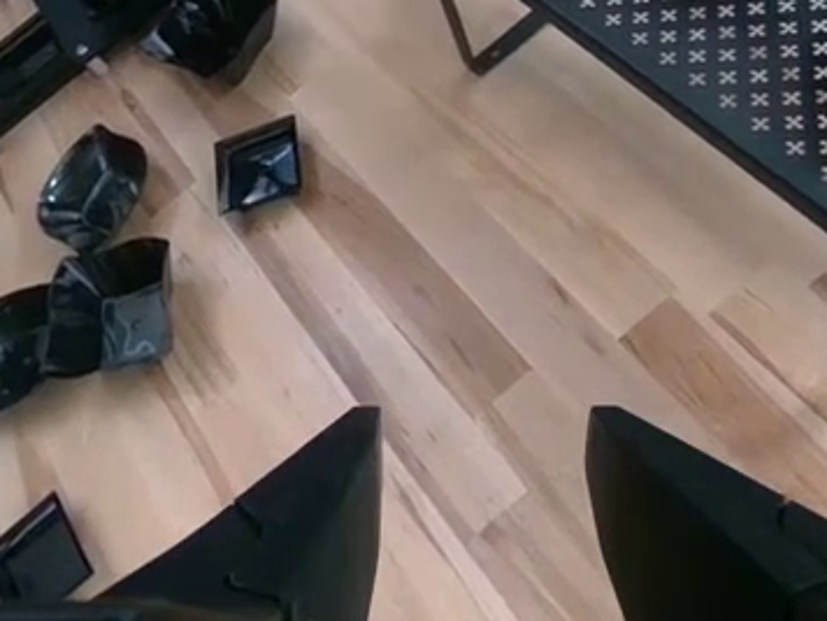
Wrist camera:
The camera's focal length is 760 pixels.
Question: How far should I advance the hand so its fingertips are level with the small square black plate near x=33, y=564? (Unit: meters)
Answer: 0.268

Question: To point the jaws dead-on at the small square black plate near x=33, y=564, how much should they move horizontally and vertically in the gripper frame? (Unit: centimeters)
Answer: left: 24.5, then down: 24.6

